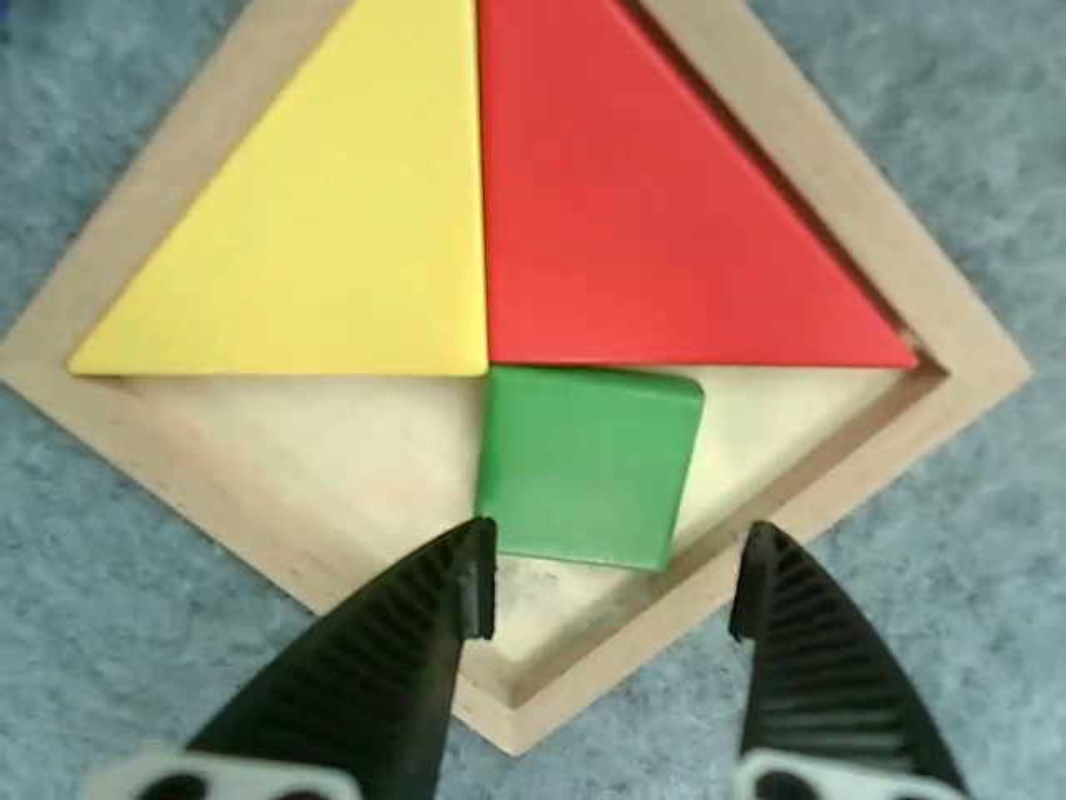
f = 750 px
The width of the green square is 3 cm.
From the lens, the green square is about 13 cm away.
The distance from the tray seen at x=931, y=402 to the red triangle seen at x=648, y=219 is 6 cm.
